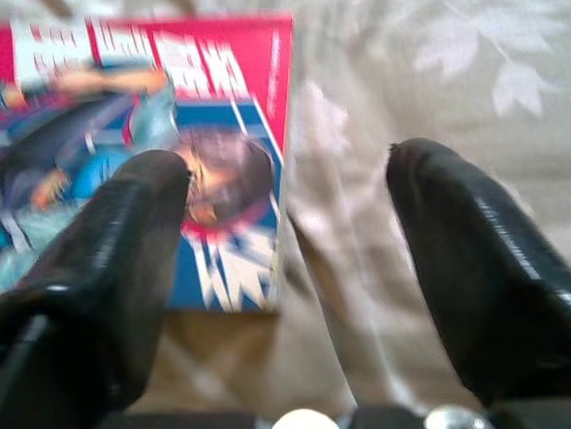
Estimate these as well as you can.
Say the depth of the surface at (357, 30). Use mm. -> About 203 mm.
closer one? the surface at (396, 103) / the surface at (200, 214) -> The surface at (200, 214).
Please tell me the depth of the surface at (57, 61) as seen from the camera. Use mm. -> About 199 mm.
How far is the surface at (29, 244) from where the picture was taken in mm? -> About 158 mm.
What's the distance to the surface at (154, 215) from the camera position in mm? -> About 68 mm.
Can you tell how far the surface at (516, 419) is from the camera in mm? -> About 49 mm.
